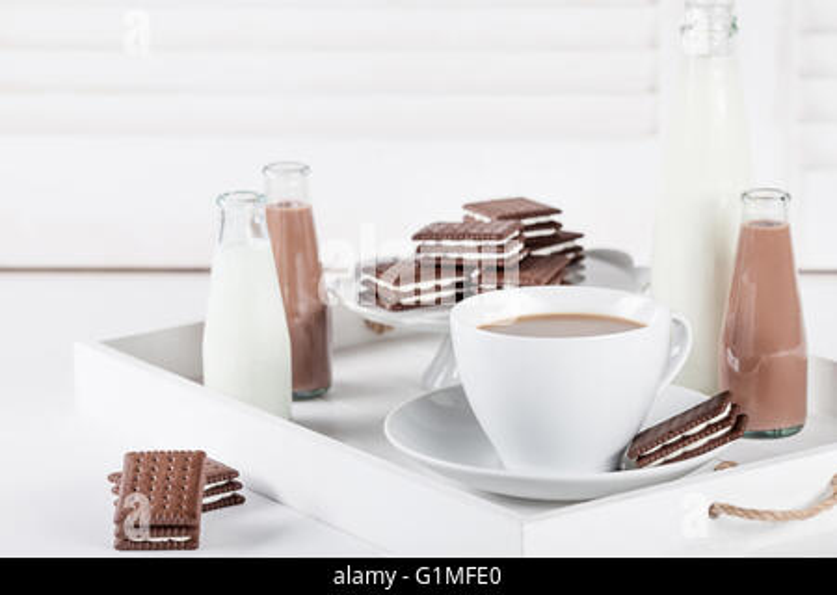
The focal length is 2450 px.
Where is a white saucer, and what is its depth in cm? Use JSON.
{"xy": [480, 465], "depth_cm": 118.8}
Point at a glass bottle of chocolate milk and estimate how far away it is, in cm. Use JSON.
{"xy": [765, 322], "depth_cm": 124.1}
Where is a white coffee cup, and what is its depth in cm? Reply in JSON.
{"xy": [564, 376], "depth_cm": 112.8}
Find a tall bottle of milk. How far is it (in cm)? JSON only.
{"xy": [246, 311], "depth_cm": 128.2}
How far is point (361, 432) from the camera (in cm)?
128.8
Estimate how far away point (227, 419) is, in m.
1.228
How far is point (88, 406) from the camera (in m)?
1.371
